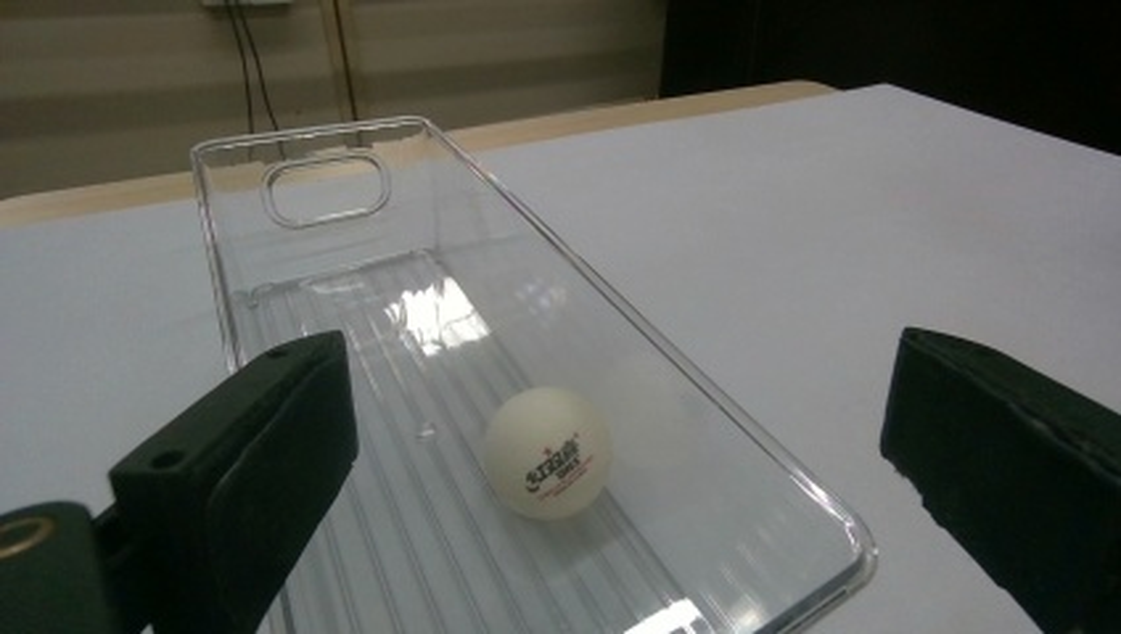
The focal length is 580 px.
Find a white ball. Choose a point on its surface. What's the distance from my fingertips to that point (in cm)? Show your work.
Where the fingertips would meet: at (609, 355), depth ≈ 11.4 cm
White ball: at (545, 442), depth ≈ 16.5 cm
Forward = object depth - fingertip depth = 16.5 - 11.4 = 5.1 cm
Right of the fingertips ≈ -1.4 cm
Down from the fingertips ≈ 2.8 cm
Straight-line distance = √(forward² + right² + down²) = √(5.1² + (-1.4)² + 2.8²) = 6.0 cm
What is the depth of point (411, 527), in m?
0.187
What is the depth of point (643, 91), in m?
1.834
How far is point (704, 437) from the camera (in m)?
0.146
